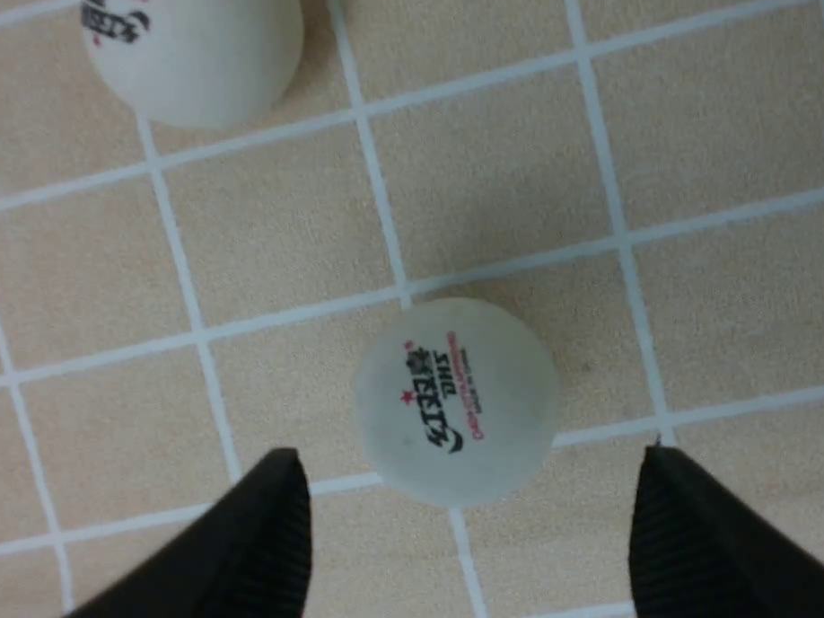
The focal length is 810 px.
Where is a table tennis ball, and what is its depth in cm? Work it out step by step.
Pixel: (195, 32)
Edge pixels: (87, 49), (301, 49)
Apparent span = 301 - 87 = 214 px
Real span: about 3.7 cm
Depth = focal length * real span / apparent span = 810 * 3.7 / 214 = 14.0 cm
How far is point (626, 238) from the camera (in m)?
0.168
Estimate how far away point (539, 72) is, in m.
0.166
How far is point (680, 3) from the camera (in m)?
0.162
